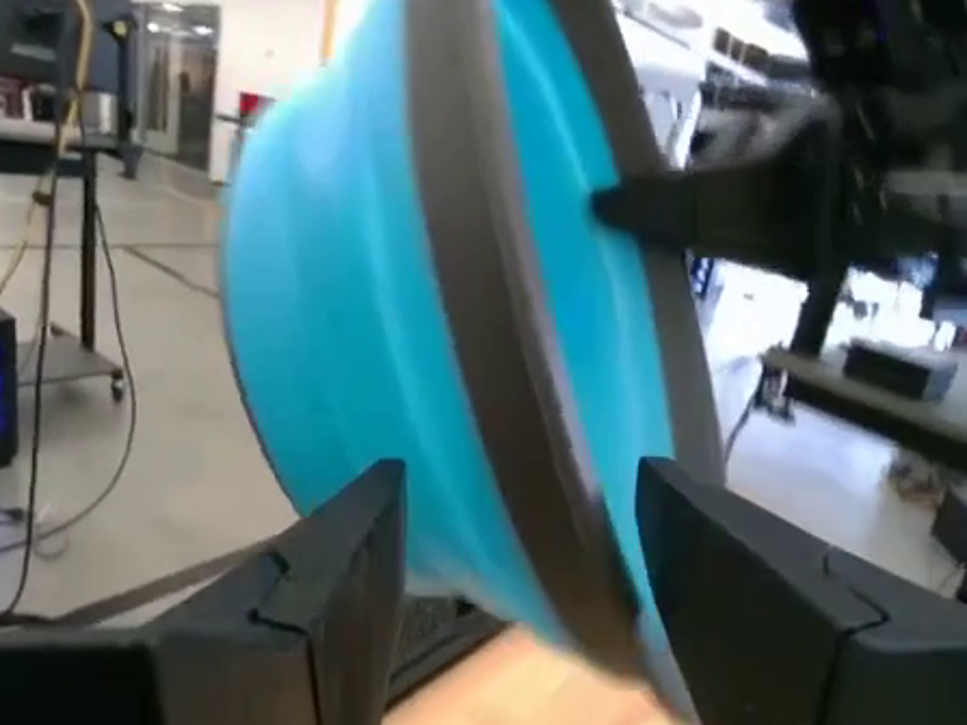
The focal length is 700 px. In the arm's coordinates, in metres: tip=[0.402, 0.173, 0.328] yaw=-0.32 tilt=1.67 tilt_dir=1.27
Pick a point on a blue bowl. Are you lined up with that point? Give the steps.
Blue bowl: at (448, 312)
Going straight down, the gripper lands at: (498, 564)
Error right in the picture ≈ -0.016 m
Error up in the picture ≈ -0.005 m (as if seen from straight overhead; perspective puts the point's pixel above the landing spot)
Picture right, in the arm's axes = (cos(yaw), sin(yaw)) = (cos(-0.32), sin(-0.32)) = (0.949, -0.315)
Picture up, in the arm's axes = (-sin(yaw), cos(yaw)) = (0.315, 0.949)
Move = error right × picture right + error up × picture up = -0.016 × (0.949, -0.315) + (-0.005) × (0.315, 0.949) = (-0.017, 0.000) m
Goal = tip + move = (0.402, 0.173) + (-0.017, 0.000) = (0.385, 0.173) m
Distance to move = √((-0.017)² + 0.000²) = 0.017 m
Lined up (within 0.02 m)? 0.017 < 0.02, so yes
